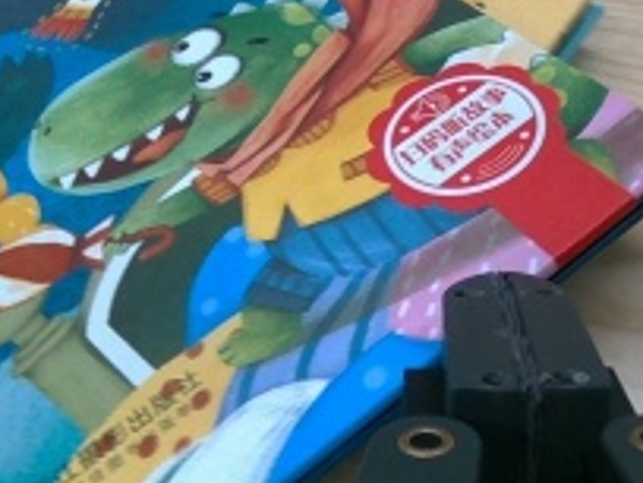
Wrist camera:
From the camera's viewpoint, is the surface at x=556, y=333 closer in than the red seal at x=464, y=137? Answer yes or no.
Yes
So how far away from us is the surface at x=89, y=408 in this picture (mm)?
105 mm
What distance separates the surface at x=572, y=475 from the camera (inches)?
2.7 in
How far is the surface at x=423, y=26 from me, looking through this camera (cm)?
15.8 cm
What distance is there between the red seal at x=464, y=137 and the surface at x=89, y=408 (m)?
0.076 m
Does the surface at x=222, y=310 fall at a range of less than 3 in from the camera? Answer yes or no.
No
